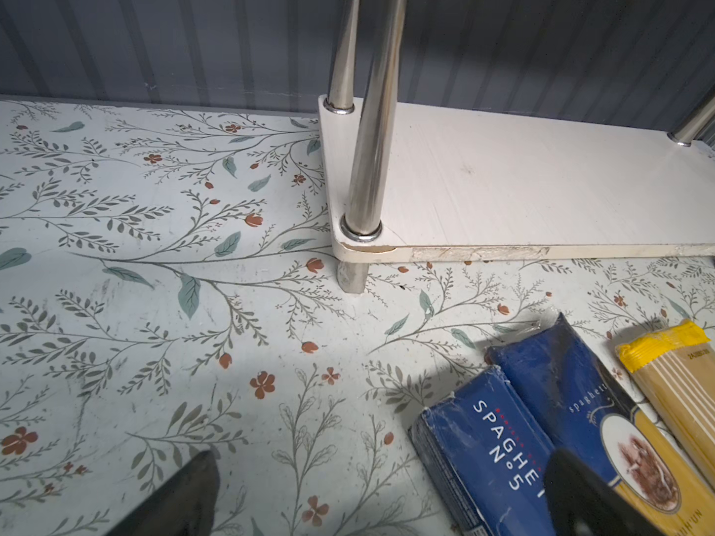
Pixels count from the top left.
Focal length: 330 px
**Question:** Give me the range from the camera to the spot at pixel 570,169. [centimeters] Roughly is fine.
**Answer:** about 33 centimeters

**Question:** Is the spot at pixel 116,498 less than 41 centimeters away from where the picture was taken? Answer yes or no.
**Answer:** yes

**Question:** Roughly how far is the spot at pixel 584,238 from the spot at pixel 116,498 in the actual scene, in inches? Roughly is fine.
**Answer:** about 14 inches

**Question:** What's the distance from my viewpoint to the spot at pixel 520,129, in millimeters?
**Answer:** about 366 millimeters

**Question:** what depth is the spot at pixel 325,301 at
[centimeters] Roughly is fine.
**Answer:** about 28 centimeters

